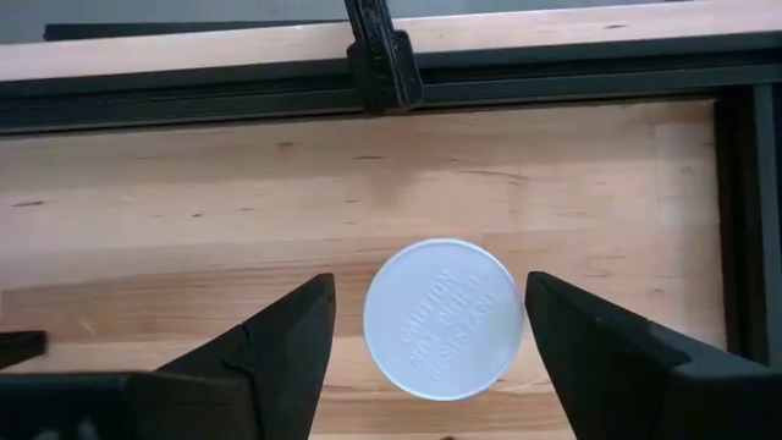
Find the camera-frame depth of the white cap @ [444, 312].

Somewhere near 110mm.

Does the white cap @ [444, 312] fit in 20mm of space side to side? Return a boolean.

False

